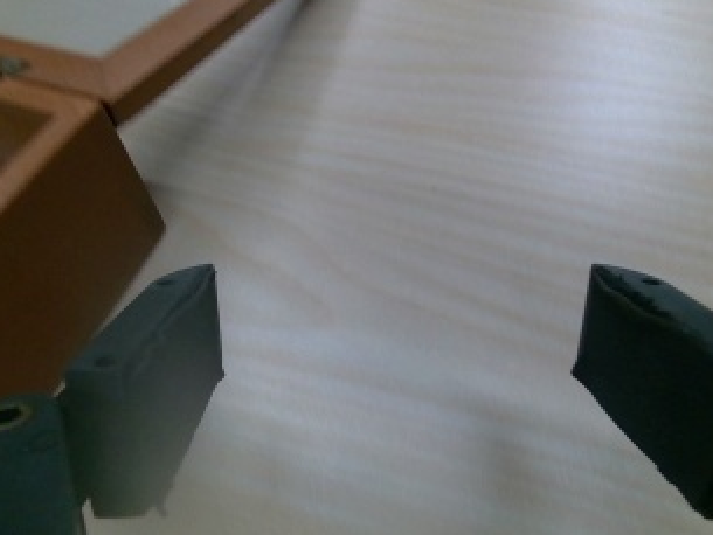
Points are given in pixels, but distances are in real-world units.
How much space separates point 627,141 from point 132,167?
167 millimetres

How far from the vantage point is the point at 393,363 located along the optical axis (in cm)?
14.0

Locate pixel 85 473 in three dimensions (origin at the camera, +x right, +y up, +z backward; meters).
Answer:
(-0.036, -0.027, -0.066)

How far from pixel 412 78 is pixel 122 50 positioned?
109mm

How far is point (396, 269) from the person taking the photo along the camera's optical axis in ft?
0.512

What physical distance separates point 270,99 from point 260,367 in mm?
110

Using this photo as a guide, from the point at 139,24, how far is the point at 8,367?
0.568 ft

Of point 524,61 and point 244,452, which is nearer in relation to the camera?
point 244,452

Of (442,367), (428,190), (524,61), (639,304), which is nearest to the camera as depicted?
(639,304)

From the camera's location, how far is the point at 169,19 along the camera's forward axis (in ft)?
0.509

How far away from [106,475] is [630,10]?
0.265m

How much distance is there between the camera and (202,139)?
0.187 meters

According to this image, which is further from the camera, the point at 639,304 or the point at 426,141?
the point at 426,141

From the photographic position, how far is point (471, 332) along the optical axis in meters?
0.145

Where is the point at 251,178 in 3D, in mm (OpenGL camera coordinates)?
(-36, 31, -176)

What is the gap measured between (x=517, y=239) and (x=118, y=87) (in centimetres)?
12.2

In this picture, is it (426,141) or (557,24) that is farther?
(557,24)

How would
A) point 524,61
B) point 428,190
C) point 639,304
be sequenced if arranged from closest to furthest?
point 639,304
point 428,190
point 524,61

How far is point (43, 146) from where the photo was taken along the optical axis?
0.112 metres

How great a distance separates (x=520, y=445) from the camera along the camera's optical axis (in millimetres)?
128

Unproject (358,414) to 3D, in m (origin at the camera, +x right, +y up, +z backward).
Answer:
(0.001, -0.038, -0.133)

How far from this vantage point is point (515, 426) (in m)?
0.131

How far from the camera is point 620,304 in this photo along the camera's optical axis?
8.2 cm
